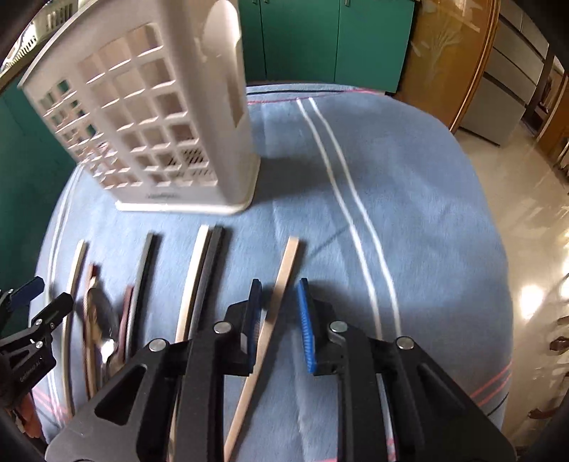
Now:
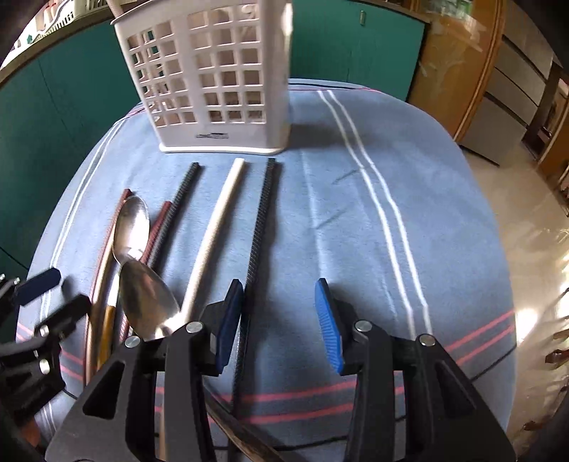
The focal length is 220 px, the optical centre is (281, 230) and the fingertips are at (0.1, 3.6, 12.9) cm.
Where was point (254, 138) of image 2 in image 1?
[210, 197]
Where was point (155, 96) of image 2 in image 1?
[89, 160]
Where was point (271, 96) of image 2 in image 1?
[218, 146]
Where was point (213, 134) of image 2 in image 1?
[163, 196]
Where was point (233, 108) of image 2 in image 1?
[173, 171]
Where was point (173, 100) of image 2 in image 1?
[109, 161]
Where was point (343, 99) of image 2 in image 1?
[327, 111]
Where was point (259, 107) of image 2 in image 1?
[203, 166]
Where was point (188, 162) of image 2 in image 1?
[144, 228]
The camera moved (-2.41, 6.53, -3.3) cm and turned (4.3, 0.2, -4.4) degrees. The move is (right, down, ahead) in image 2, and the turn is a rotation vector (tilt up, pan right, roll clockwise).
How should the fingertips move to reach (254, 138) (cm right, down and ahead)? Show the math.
In image 1: (210, 197)
Lens distortion: too large to triangulate
Depth by eye ~ 17.9 cm
Right of the camera ~ -2.4 cm
Down from the camera ~ -8.1 cm
From the fingertips = (right, down, depth) - fingertips = (-2.4, -8.1, 17.9) - (0.1, 3.6, 12.9) = (-2.5, -11.7, 5.0) cm
Between the fingers? no
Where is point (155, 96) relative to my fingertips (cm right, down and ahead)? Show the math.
In image 1: (89, 160)
Lens distortion: too large to triangulate
Depth by eye ~ 14.3 cm
Right of the camera ~ -11.2 cm
Down from the camera ~ -11.9 cm
From the fingertips = (right, down, depth) - fingertips = (-11.2, -11.9, 14.3) - (0.1, 3.6, 12.9) = (-11.3, -15.5, 1.4) cm
Between the fingers? no
